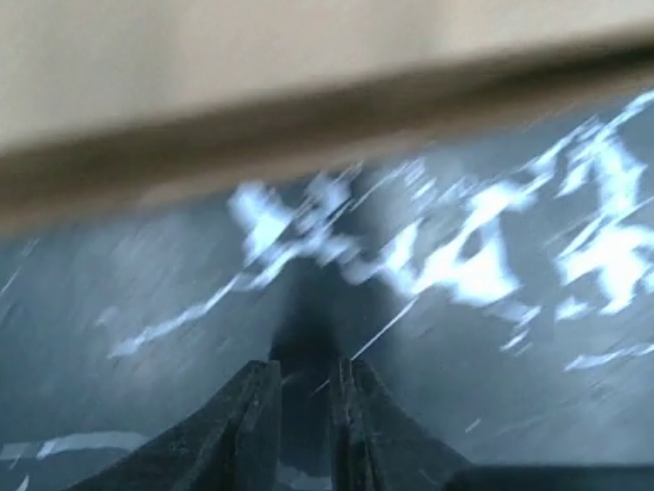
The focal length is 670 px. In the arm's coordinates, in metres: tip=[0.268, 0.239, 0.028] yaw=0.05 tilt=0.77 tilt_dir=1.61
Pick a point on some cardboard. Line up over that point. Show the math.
Cardboard: at (28, 55)
Going straight down, the gripper lands at: (302, 362)
Gap right in the picture ≈ -0.039 m
Gap up in the picture ≈ 0.058 m
Picture right, in the arm's axes = (cos(yaw), sin(yaw)) = (cos(0.05), sin(0.05)) = (0.999, 0.050)
Picture up, in the arm's axes = (-sin(yaw), cos(yaw)) = (-0.050, 0.999)
Move = gap right * picture right + gap up * picture up = -0.039 * (0.999, 0.050) + 0.058 * (-0.050, 0.999) = (-0.042, 0.056) m
Target = tip + move = (0.268, 0.239) + (-0.042, 0.056) = (0.226, 0.295) m
Length of the move = sqrt((-0.042)^2 + 0.056^2) = 0.070 m
Lined up to begin with (within 0.02 m)? 0.070 >= 0.02, so no
